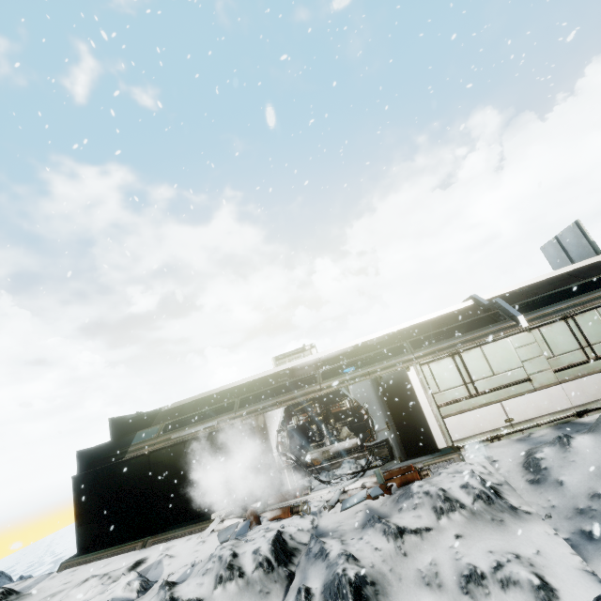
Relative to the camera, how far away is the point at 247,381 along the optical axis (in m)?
14.5

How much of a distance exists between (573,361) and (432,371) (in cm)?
410

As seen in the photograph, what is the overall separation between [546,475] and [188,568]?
9.08 m

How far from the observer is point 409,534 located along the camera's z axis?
6.02 m

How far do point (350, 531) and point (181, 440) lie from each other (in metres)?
7.27

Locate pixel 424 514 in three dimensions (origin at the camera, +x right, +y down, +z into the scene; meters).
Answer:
(2.64, 4.54, 6.38)

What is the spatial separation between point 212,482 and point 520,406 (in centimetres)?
1066

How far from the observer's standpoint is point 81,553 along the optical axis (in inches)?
440

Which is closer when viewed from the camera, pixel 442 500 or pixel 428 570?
pixel 428 570

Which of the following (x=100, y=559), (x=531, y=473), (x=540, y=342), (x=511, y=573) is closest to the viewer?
(x=511, y=573)

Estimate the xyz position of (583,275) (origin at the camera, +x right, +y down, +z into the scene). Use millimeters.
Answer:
(11122, -978, 11805)

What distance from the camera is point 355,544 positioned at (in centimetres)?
623

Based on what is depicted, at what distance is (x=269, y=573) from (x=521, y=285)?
13.7 metres

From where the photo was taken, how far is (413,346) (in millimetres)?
17375

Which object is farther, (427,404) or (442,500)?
(427,404)

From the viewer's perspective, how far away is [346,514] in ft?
26.5

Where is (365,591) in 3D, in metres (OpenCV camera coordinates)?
(1.14, 5.07, 5.24)

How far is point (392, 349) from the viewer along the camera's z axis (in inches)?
624

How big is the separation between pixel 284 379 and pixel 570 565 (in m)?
9.97

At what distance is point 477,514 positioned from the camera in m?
6.14

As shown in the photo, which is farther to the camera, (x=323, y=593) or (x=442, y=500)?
(x=442, y=500)

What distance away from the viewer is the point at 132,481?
11.6 meters

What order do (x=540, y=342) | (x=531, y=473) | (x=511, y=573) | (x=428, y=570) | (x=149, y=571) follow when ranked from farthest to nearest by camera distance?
(x=540, y=342), (x=149, y=571), (x=531, y=473), (x=428, y=570), (x=511, y=573)
